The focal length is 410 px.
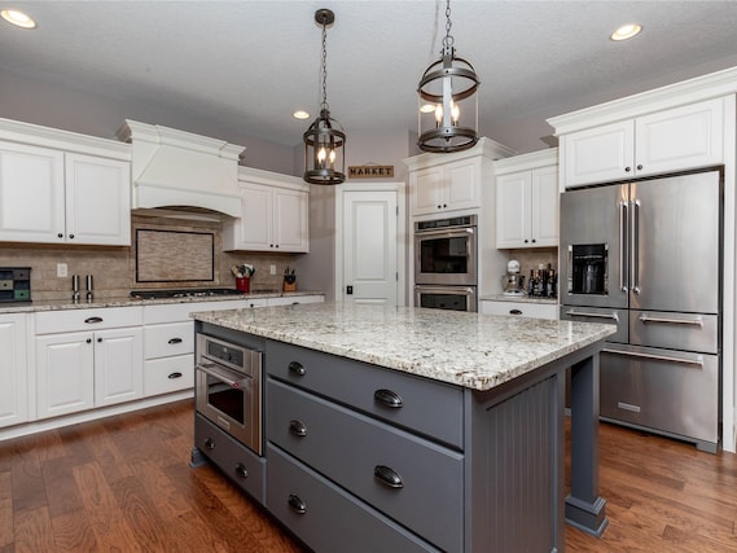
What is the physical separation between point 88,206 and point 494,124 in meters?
3.93

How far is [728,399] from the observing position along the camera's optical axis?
8.62 feet

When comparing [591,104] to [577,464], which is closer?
[577,464]

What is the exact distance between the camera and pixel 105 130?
3579mm

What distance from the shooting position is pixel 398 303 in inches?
176

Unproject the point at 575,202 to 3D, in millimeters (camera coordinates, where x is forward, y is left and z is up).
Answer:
(3151, -1556, 557)

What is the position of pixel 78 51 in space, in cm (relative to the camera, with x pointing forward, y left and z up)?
(280, 205, 159)

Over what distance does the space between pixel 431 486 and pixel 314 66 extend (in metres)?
3.01

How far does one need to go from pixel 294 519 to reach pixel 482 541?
85 cm

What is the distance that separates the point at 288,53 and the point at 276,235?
209 cm

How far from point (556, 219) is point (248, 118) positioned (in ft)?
10.3

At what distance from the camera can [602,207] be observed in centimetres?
302

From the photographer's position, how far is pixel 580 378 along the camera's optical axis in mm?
1780

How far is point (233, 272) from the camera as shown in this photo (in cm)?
451

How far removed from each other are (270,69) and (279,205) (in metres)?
1.70

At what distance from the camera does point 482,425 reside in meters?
1.11

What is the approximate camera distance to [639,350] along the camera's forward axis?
289 centimetres

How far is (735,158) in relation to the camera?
2.57 m

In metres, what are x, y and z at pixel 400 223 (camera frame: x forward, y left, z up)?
(4.46, -0.34, 0.58)

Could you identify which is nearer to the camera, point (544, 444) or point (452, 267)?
point (544, 444)

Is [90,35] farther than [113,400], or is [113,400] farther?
[113,400]

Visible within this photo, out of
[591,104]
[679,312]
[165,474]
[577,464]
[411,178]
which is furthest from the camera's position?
[411,178]

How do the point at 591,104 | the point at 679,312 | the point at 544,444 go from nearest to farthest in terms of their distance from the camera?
the point at 544,444
the point at 679,312
the point at 591,104
